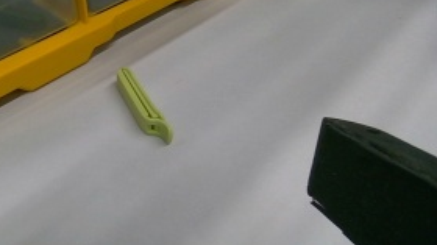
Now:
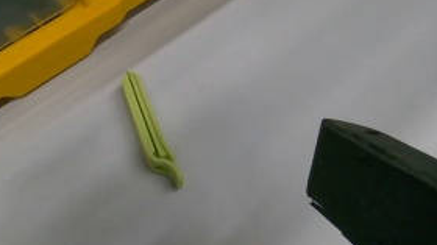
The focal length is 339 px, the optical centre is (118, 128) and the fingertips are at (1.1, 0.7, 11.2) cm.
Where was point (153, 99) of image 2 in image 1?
[145, 85]
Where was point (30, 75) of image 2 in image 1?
[39, 73]
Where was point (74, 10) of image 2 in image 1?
[76, 25]
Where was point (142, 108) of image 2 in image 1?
[136, 90]
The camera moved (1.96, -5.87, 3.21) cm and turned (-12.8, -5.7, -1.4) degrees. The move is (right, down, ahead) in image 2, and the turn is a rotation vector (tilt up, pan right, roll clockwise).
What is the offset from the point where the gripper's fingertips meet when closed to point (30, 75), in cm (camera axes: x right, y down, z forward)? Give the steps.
Same point in image 1: (39, 73)
Lens distortion: small
With the camera's turn undone = (39, 73) rotated by (12.8, 5.7, 1.4) degrees = (72, -9)
Shift in y = -9 − 75 = -84 px
Pixels from centre = -9 − 128 = -137 px
Depth = (focal length × move down − pixels from centre × move ahead) / shift = (339 × (-5.87) − (-137) × 3.21) / (-84) = (-1989.93 − (-439.77)) / (-84) = -1550.16 / (-84) = 18.5 cm
Right of the camera = (x − centre x) × depth / focal length = (30 − 118) × 18.5 / 339 = -4.8 cm
Down from the camera = (y − centre y) × depth / focal length = (75 − 128) × 18.5 / 339 = -2.9 cm
Offset = (right, down, depth) − fingertips = (-4.8, -2.9, 18.5) − (1.1, 0.7, 11.2) = (-5.9, -3.6, 7.3) cm
Would closing now pinch that exact spot? no
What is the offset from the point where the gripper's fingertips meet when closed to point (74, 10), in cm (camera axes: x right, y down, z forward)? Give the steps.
Same point in image 1: (76, 25)
Lens distortion: small
With the camera's turn undone = (76, 25) rotated by (12.8, 5.7, 1.4) degrees = (111, -65)
Shift in y = -65 − 10 = -75 px
Pixels from centre = -65 − 128 = -193 px
Depth = (focal length × move down − pixels from centre × move ahead) / shift = (339 × (-5.87) − (-193) × 3.21) / (-75) = (-1989.93 − (-619.53)) / (-75) = -1370.4 / (-75) = 18.3 cm
Right of the camera = (x − centre x) × depth / focal length = (74 − 118) × 18.3 / 339 = -2.4 cm
Down from the camera = (y − centre y) × depth / focal length = (10 − 128) × 18.3 / 339 = -6.4 cm
Offset = (right, down, depth) − fingertips = (-2.4, -6.4, 18.3) − (1.1, 0.7, 11.2) = (-3.5, -7.1, 7.1) cm
Would closing now pinch that exact spot? no
